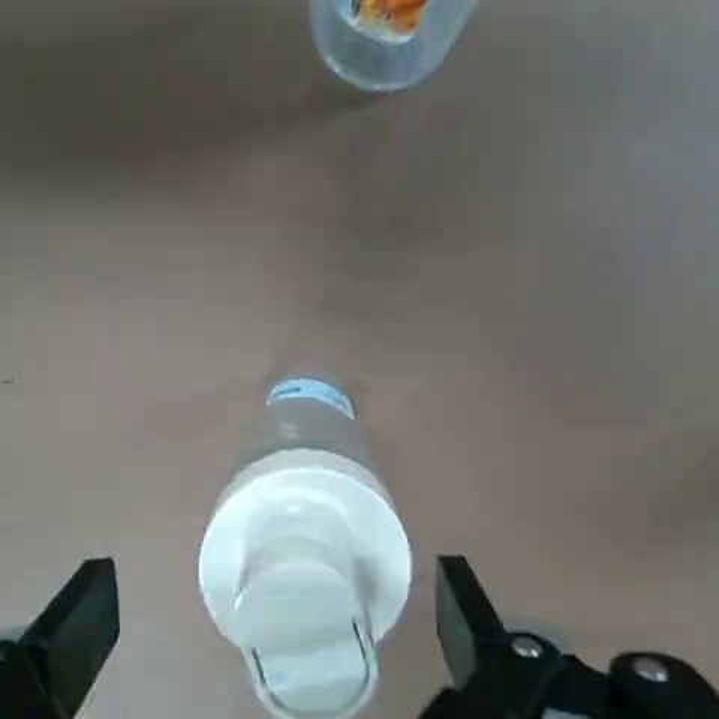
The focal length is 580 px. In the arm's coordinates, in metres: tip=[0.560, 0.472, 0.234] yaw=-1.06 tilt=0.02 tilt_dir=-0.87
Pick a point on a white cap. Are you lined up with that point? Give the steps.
White cap: pixel (304, 562)
Going straight down, the gripper lands at: (281, 565)
Gap right in the image ≈ 0.007 m
Gap up in the image ≈ 0.016 m
Image right, in the arm's axes = (cos(yaw), sin(yaw)) = (cos(-1.06), sin(-1.06)) = (0.489, -0.872)
Image up, in the arm's axes = (-sin(yaw), cos(yaw)) = (0.872, 0.489)
Move = gap right × image right + gap up × image up = 0.007 × (0.489, -0.872) + 0.016 × (0.872, 0.489) = (0.017, 0.002) m
Goal = tip + move = (0.560, 0.472) + (0.017, 0.002) = (0.577, 0.474) m
Distance to move = √(0.017² + 0.002²) = 0.017 m
Lined up (within 0.02 m)? 0.017 < 0.02, so yes
